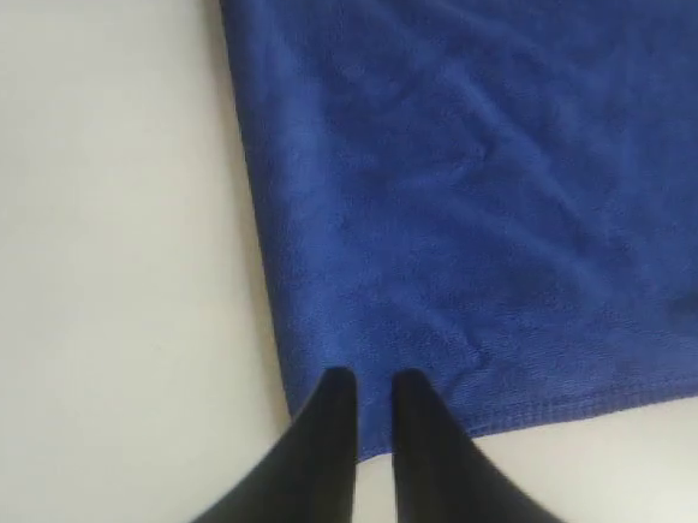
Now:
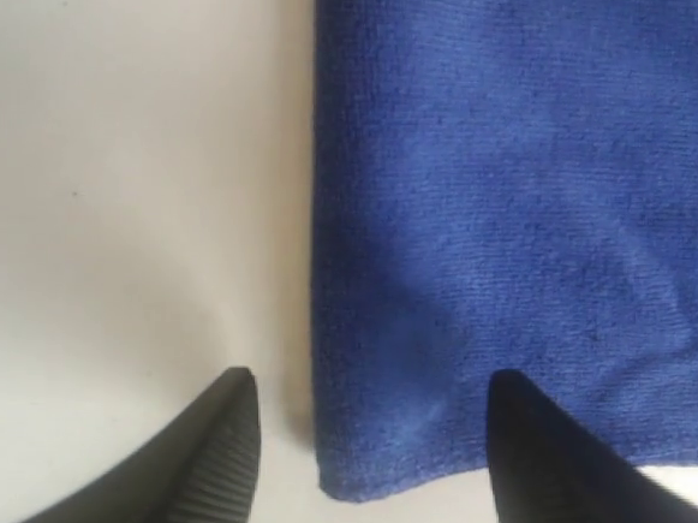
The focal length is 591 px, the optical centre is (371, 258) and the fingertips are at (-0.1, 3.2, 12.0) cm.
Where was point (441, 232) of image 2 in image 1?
[337, 328]
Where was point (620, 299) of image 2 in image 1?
[436, 344]
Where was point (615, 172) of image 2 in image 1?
[416, 284]
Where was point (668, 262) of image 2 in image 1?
[456, 321]
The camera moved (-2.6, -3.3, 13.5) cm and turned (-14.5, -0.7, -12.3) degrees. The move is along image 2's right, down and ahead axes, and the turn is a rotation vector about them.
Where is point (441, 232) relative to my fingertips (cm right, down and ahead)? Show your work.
Same point in image 1: (337, 328)
Lens distortion: small
With the camera's turn undone = (337, 328) rotated by (14.5, 0.7, 12.3) degrees = (346, 171)
Shift in x = 346 - 441 = -95 px
Pixels from centre = 346 - 371 = -25 px
Depth = (focal length * move right - pixels from centre * move ahead) / shift = (591 * (-2.6) - (-25) * 13.5) / (-95) = (-1536.6 - (-337.5)) / (-95) = -1199.1 / (-95) = 12.6 cm
Right of the camera = (x - centre x) * depth / focal length = (441 - 371) * 12.6 / 591 = 1.5 cm
Down from the camera = (y - centre y) * depth / focal length = (232 - 258) * 12.6 / 591 = -0.6 cm
Offset = (right, down, depth) - fingertips = (1.5, -0.6, 12.6) - (-0.1, 3.2, 12.0) = (1.6, -3.8, 0.6) cm
Between the fingers? no
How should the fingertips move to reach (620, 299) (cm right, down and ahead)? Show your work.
Same point in image 1: (436, 344)
Lens distortion: small
With the camera's turn undone = (436, 344) rotated by (14.5, 0.7, 12.3) degrees = (439, 207)
Shift in x = 439 - 620 = -181 px
Pixels from centre = 439 - 371 = 68 px
Depth = (focal length * move right - pixels from centre * move ahead) / shift = (591 * (-2.6) - 68 * 13.5) / (-181) = (-1536.6 - 918) / (-181) = -2454.6 / (-181) = 13.6 cm
Right of the camera = (x - centre x) * depth / focal length = (620 - 371) * 13.6 / 591 = 5.7 cm
Down from the camera = (y - centre y) * depth / focal length = (299 - 258) * 13.6 / 591 = 0.9 cm
Offset = (right, down, depth) - fingertips = (5.7, 0.9, 13.6) - (-0.1, 3.2, 12.0) = (5.8, -2.3, 1.6) cm
Between the fingers? no
